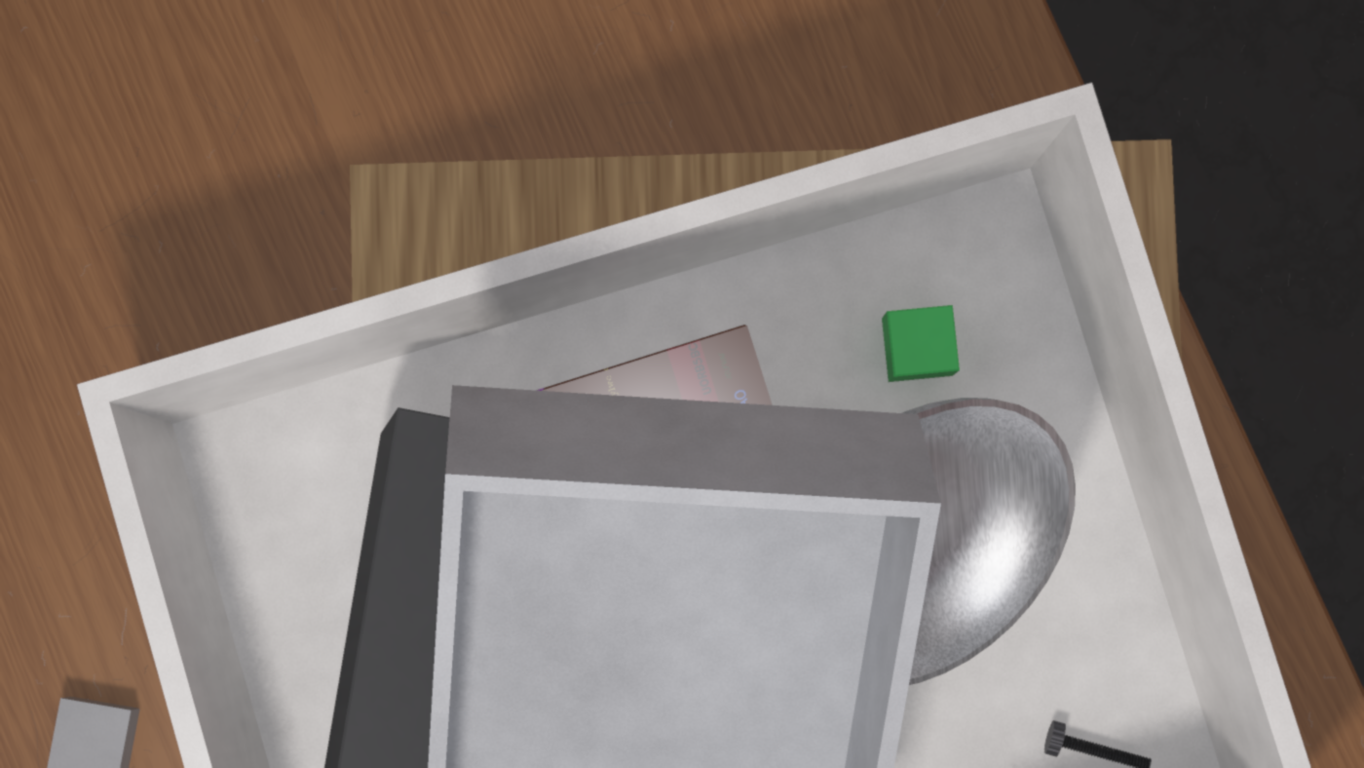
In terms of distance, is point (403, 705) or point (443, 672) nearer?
point (443, 672)

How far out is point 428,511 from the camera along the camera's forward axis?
0.95 m

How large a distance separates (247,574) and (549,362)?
155 millimetres

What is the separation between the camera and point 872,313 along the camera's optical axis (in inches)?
40.92

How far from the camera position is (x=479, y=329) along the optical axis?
1.03 metres

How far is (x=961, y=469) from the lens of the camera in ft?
3.05

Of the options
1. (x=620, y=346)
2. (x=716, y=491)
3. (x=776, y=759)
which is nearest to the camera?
(x=716, y=491)

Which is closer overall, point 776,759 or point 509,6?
point 776,759

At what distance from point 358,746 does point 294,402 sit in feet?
0.58

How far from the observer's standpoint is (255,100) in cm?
104.9

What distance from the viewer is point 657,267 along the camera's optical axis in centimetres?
100.3

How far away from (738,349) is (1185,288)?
1.03 meters

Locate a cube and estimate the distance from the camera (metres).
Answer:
(920, 343), 1.011 metres

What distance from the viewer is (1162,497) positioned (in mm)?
977

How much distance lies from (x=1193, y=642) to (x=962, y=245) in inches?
7.57

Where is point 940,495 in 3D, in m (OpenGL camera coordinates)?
(0.098, -0.042, -0.931)

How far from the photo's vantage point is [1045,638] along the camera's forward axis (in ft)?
3.37

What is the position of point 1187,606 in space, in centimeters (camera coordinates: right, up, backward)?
(20.5, -9.0, -99.3)
